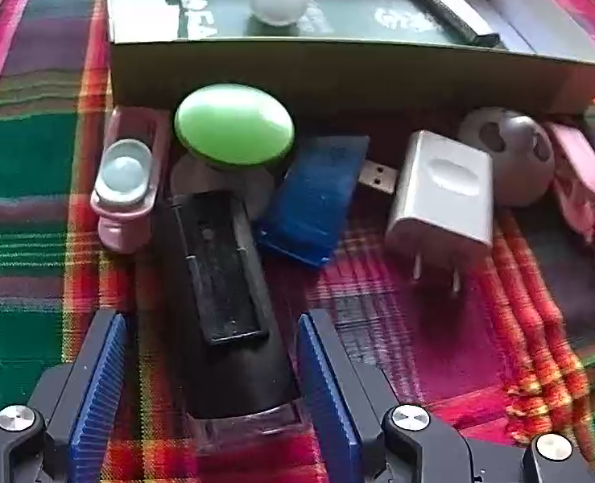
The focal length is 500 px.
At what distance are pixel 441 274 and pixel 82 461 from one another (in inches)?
4.79

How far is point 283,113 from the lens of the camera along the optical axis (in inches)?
5.53

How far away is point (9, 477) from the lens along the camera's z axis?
5.9 cm

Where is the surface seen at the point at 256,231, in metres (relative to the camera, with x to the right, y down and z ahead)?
(-0.012, -0.003, 0.140)

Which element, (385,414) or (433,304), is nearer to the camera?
(385,414)

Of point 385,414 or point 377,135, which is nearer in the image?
point 385,414

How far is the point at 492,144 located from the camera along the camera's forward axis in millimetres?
176

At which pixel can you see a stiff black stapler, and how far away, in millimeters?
(224, 299), 114 millimeters

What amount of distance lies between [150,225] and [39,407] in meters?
0.070

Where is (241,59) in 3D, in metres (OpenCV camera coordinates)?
(-0.017, -0.058, 0.151)

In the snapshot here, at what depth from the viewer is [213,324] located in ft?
0.360

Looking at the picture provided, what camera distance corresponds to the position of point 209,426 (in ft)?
0.337

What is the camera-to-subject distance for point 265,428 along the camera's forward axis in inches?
4.17

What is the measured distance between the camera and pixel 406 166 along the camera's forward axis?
0.158 m

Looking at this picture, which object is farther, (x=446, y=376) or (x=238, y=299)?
(x=446, y=376)

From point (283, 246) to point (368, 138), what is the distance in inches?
2.21

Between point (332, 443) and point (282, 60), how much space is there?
11.9 cm

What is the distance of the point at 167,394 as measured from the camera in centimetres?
11.9
